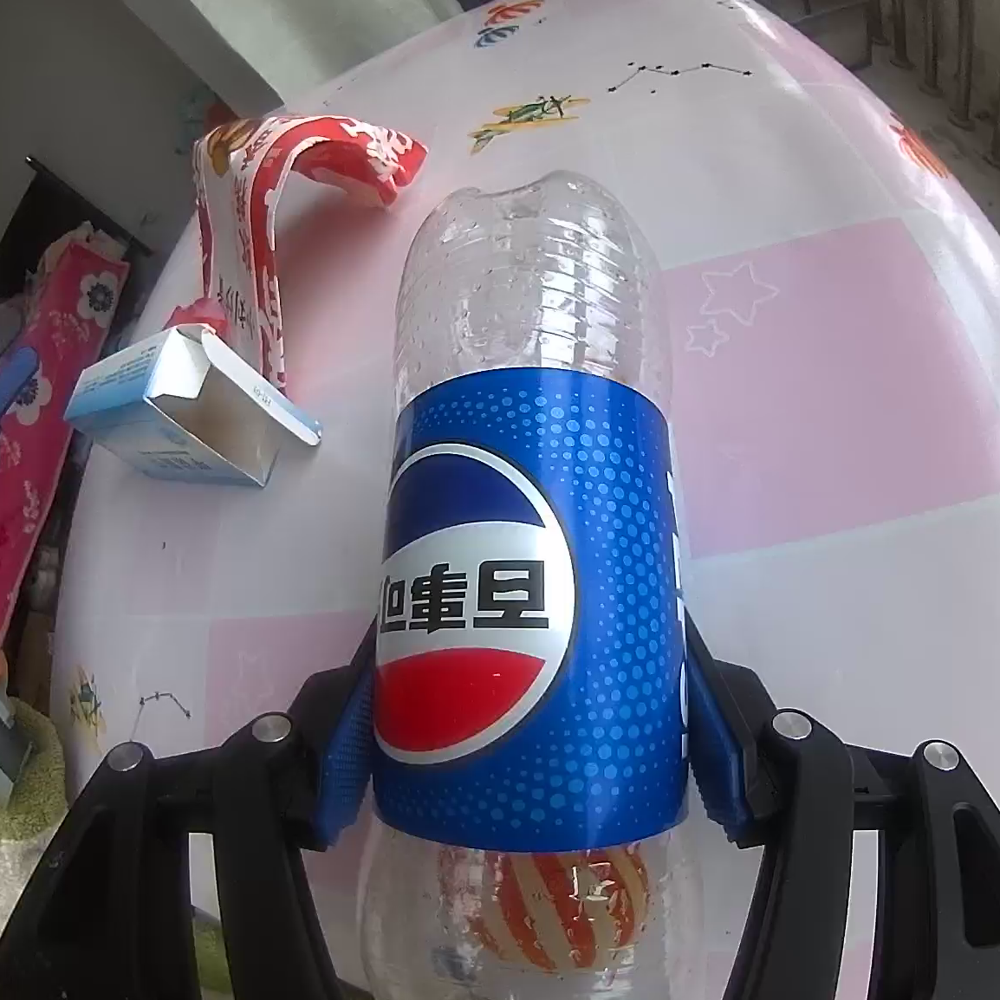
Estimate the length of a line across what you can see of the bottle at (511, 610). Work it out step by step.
Physical span ≈ 5.5 cm
Opposite edges: (379, 610), (683, 610)
Apparent span = 683 - 379 = 304 px
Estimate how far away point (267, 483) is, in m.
0.188
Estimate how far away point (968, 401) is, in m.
0.103
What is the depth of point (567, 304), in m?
0.103
